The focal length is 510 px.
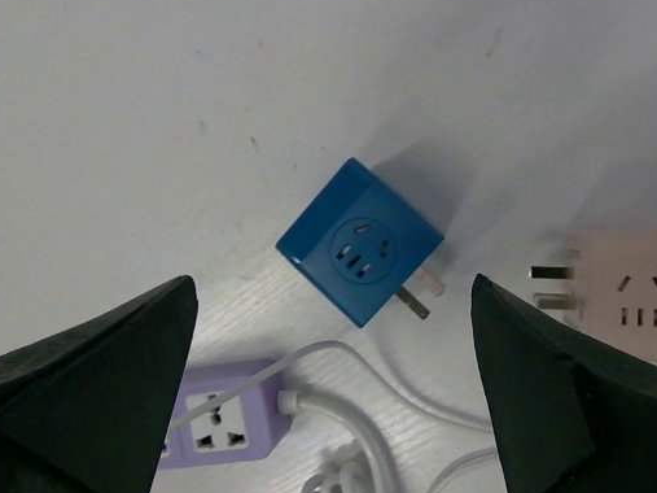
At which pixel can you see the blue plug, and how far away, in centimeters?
(363,243), 23.8 centimeters

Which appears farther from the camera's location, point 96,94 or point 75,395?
point 96,94

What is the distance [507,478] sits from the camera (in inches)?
4.56

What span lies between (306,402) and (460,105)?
19.3 centimetres

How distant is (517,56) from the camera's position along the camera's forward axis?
0.893 feet

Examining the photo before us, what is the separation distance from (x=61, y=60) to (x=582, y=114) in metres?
0.327

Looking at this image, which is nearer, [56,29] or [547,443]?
[547,443]

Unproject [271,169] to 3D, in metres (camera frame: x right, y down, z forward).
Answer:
(-0.034, -0.047, 0.309)

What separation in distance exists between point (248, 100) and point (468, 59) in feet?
0.433

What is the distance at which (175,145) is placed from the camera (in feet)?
1.057

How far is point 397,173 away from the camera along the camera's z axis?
0.291m

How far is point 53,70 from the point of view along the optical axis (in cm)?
34.0

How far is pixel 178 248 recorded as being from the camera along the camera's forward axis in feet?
1.069

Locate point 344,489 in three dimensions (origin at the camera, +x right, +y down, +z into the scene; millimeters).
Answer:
(9, 135, 286)

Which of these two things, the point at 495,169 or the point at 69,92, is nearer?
the point at 495,169

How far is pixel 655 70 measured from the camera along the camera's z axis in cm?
25.7

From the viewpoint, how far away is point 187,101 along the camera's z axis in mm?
319
